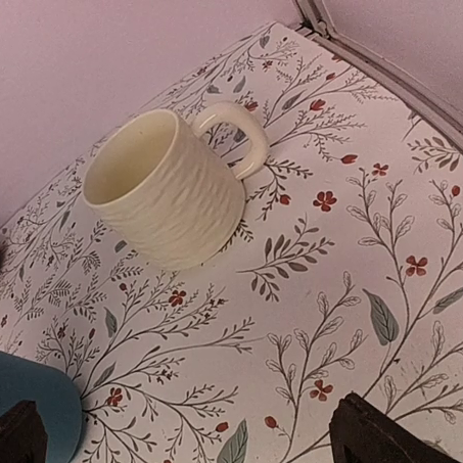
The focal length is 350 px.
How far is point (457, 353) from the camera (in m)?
0.131
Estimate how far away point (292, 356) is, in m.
0.186
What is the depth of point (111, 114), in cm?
47.6
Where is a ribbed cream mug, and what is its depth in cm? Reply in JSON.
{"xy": [163, 195], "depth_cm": 21.2}
